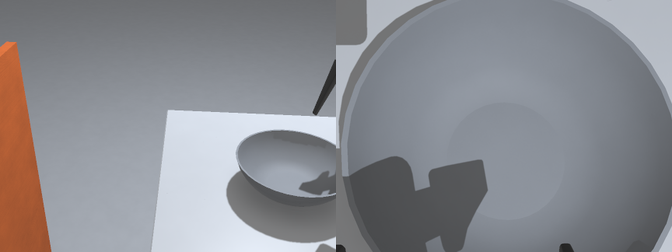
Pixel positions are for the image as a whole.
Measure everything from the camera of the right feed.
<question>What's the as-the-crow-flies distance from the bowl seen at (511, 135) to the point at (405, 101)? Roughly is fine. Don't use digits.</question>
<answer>Seven centimetres.</answer>
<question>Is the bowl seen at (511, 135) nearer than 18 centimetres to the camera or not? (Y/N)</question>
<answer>N.</answer>
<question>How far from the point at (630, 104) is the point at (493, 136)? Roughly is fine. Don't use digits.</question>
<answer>Nine centimetres.</answer>
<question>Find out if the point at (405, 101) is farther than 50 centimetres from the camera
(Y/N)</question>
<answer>N.</answer>
